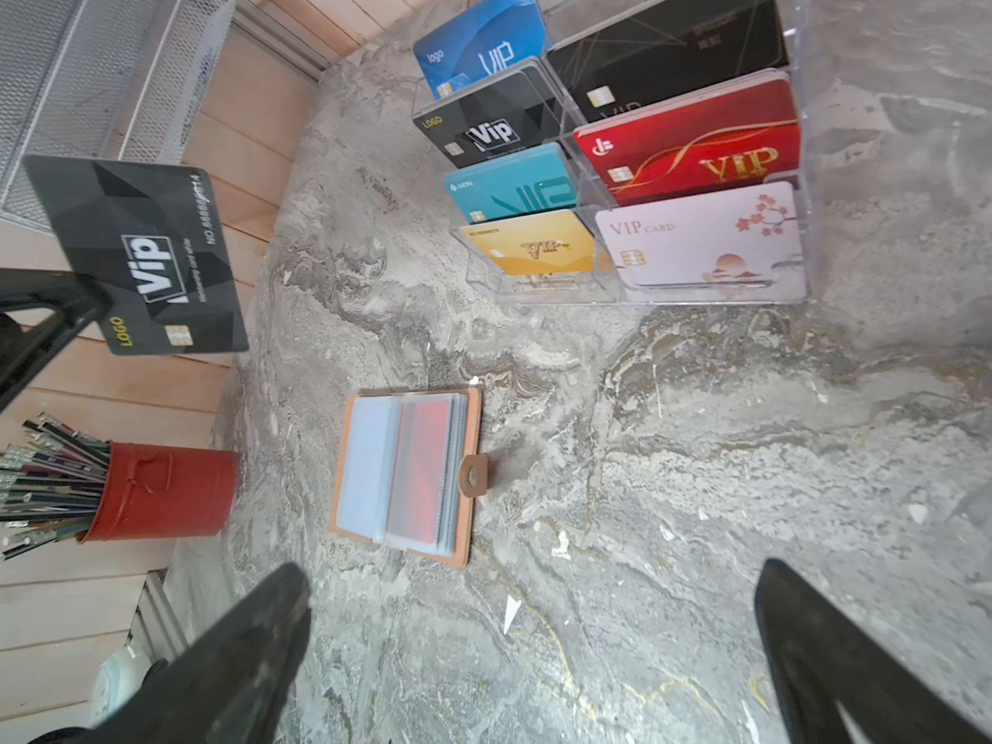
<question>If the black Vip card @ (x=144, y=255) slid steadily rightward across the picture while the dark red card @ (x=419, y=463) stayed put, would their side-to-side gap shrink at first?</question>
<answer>yes</answer>
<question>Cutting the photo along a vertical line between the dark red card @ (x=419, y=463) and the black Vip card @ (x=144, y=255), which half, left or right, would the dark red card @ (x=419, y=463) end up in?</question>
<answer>right</answer>
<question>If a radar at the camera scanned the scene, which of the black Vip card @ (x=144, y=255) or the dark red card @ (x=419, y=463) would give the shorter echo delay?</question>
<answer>the black Vip card</answer>
